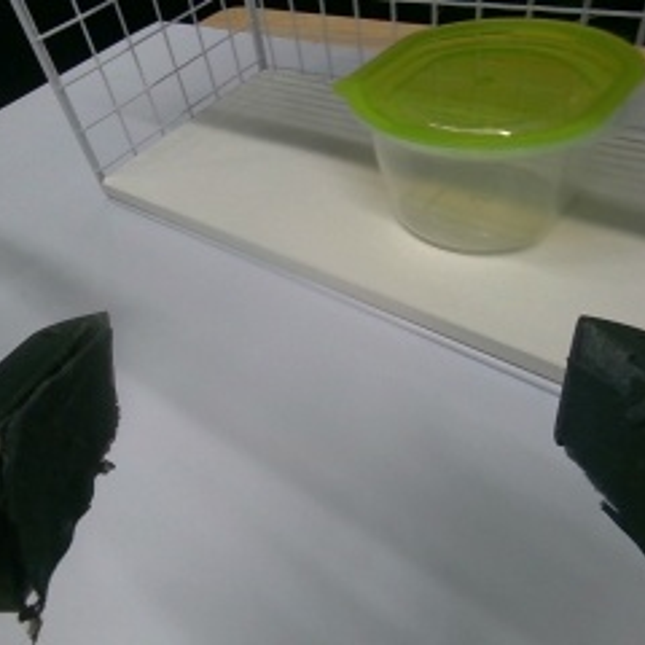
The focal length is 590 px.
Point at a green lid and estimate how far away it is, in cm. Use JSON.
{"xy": [487, 87], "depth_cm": 22.9}
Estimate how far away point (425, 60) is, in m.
0.247
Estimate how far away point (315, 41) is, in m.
0.464
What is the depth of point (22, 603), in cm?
6.9
